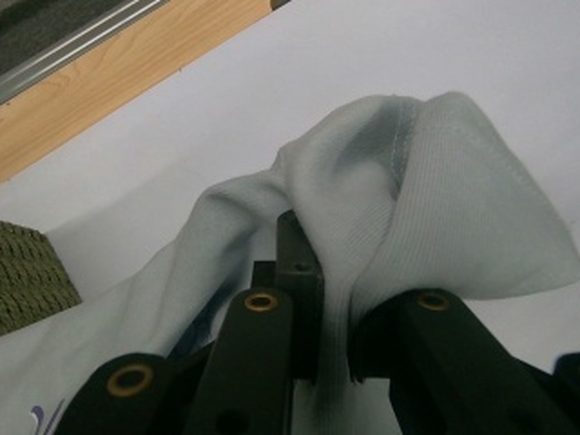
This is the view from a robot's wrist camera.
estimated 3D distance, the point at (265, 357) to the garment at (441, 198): 5.6 centimetres
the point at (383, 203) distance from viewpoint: 9.6 centimetres
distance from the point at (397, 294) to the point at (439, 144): 4.0 centimetres
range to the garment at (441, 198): 9.1 centimetres
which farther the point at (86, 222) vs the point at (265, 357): the point at (86, 222)
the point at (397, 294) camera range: 8.1 centimetres
